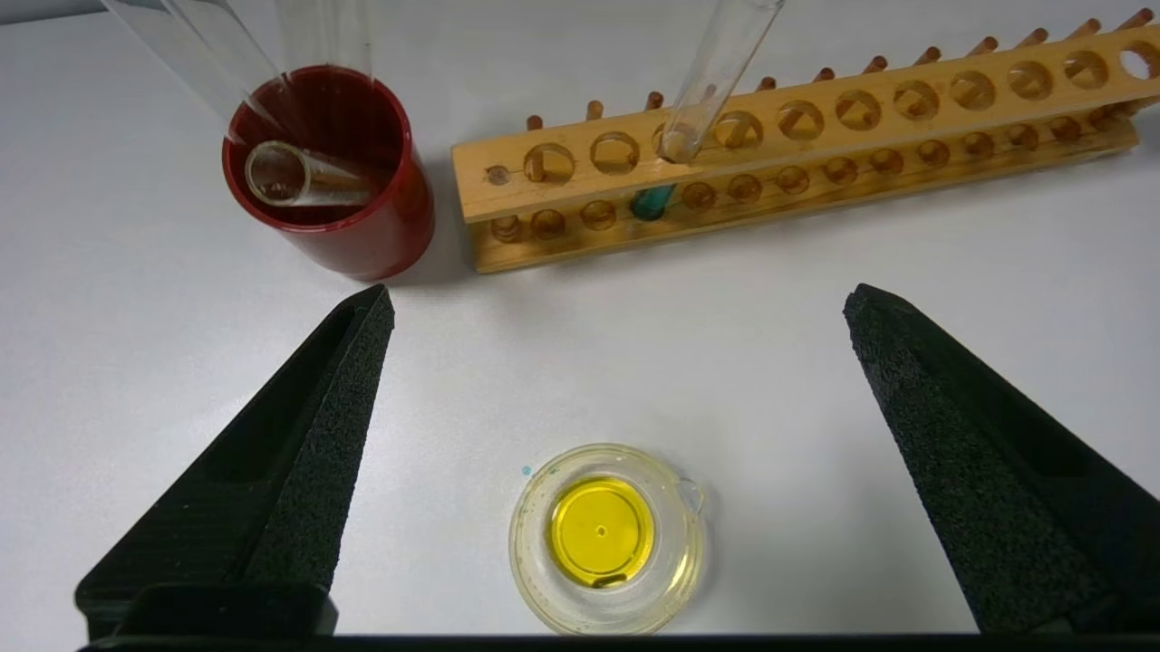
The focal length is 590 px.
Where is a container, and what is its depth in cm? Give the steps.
Location: (606, 537)
Endpoints: (509, 539), (704, 539)
Apparent size = 704 − 509 = 195 px
Real size ≈ 10.2 cm
Depth = focal length × real size / apparent size = 590 × 10.2 / 195 = 30.9 cm
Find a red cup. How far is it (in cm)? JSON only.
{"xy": [377, 230], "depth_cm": 26.7}
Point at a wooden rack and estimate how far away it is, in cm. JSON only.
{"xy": [797, 154], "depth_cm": 26.5}
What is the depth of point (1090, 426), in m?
0.329
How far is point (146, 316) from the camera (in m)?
0.327
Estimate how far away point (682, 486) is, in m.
0.312
